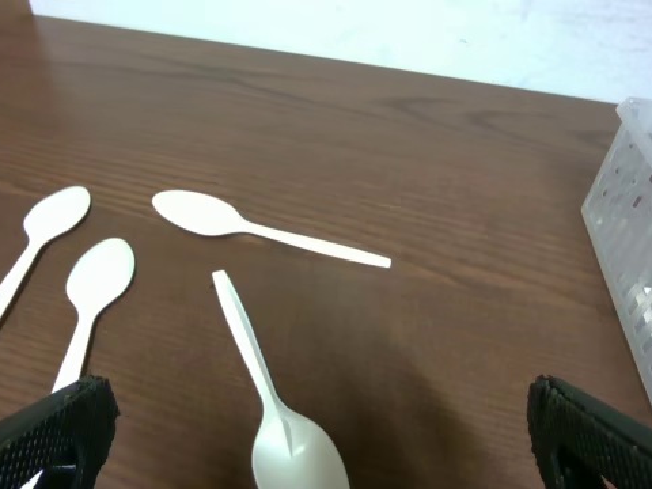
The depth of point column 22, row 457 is 67 mm.
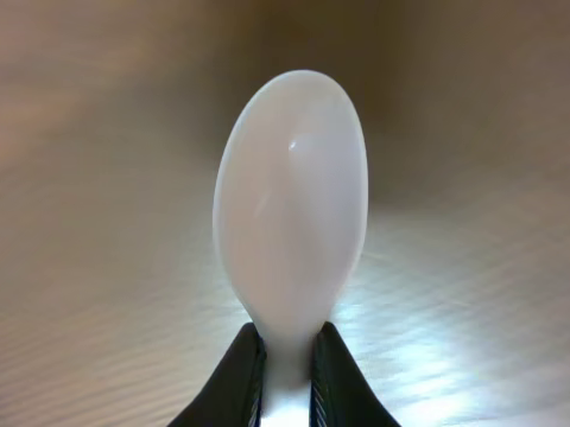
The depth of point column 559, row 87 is 114 mm.
